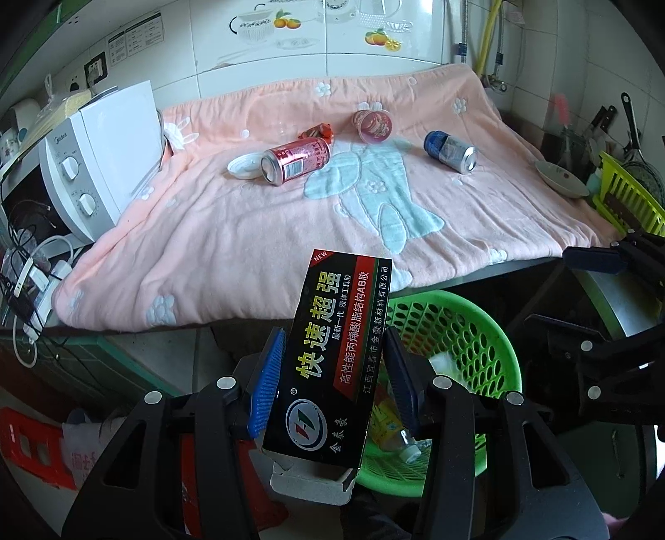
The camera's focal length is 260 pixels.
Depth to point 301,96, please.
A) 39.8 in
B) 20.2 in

B) 20.2 in

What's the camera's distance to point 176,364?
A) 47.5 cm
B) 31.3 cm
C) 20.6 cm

A) 47.5 cm

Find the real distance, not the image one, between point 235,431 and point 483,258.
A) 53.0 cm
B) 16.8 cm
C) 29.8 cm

C) 29.8 cm

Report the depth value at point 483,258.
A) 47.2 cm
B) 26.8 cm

B) 26.8 cm

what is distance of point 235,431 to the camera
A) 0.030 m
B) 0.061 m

B) 0.061 m

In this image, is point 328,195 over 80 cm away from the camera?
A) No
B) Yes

A) No

